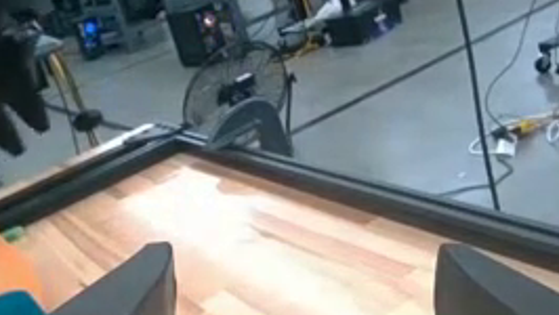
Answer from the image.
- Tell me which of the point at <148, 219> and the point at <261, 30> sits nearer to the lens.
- The point at <148, 219>.
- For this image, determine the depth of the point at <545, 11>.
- 145.0 inches.
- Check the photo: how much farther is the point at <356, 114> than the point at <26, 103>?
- 107.9 inches.
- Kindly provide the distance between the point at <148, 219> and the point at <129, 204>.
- 2.3 inches.
